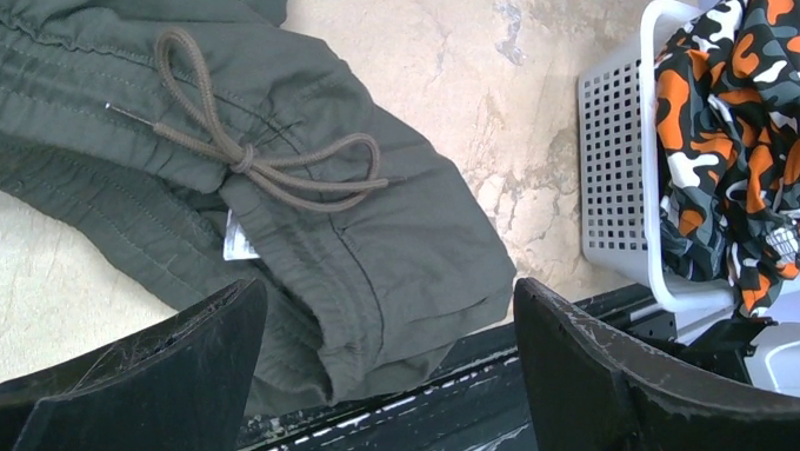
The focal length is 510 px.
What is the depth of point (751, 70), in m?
0.383
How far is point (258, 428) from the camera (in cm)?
32.9
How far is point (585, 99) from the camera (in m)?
0.495
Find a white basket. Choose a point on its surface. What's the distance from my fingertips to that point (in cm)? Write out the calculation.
Where the fingertips would meet: pixel (388, 291), depth: about 14.8 cm
White basket: pixel (620, 187), depth: about 44.3 cm
Ahead = object depth - fingertip depth = 44.3 - 14.8 = 29.5 cm
Right of the fingertips: about 18.9 cm
Down from the fingertips: about -4.0 cm
Distance = sqrt(ahead^2 + right^2 + down^2) = sqrt(29.5^2 + 18.9^2 + (-4.0)^2) = 35.3 cm
